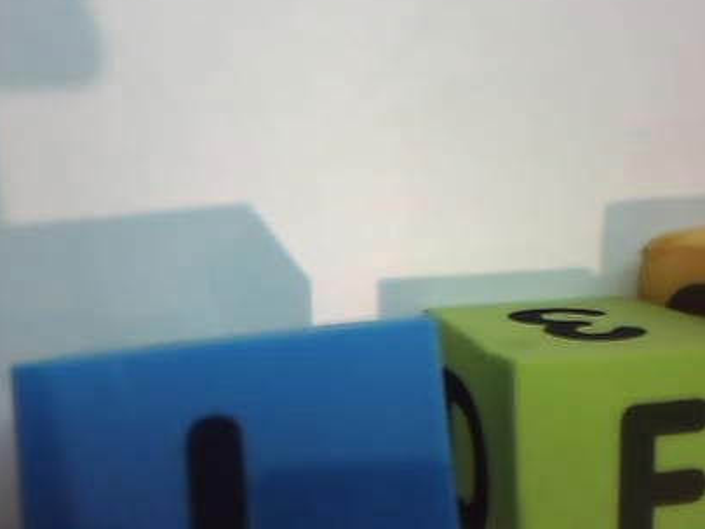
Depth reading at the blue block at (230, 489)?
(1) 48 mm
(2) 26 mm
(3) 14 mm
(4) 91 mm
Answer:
4
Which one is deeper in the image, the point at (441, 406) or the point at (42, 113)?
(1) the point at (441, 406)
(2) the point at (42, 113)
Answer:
2
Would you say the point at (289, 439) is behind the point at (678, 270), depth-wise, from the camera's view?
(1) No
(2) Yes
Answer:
1
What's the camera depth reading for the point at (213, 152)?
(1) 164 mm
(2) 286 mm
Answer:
1
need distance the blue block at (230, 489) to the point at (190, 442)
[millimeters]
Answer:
7 mm
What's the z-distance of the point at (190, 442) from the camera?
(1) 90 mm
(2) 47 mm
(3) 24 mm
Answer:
1
